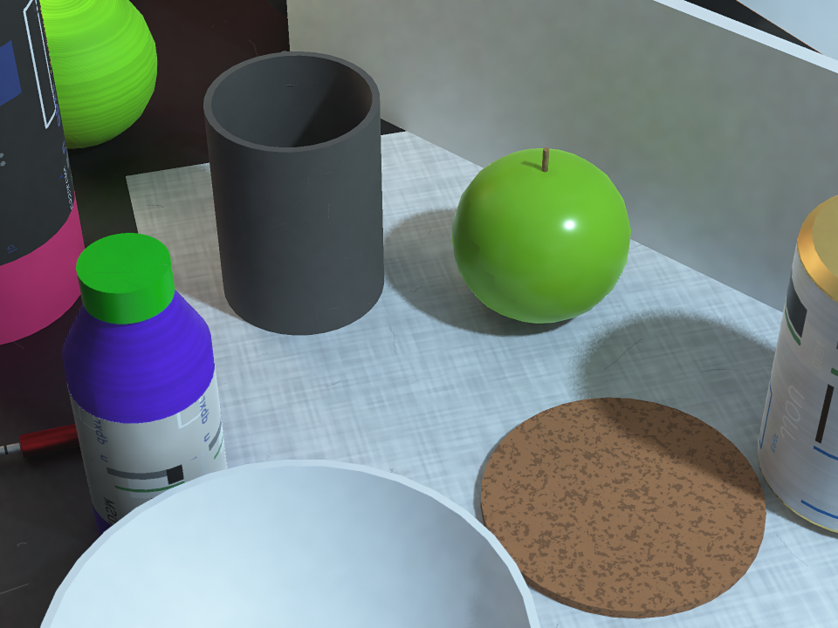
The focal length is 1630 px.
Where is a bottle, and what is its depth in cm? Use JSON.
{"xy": [139, 378], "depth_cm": 52.7}
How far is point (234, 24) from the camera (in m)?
0.85
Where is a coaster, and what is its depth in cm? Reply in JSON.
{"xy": [624, 507], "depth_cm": 59.7}
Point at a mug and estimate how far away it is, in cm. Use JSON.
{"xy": [299, 196], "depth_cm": 62.4}
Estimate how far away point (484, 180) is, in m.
0.65
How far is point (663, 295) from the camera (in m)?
0.69
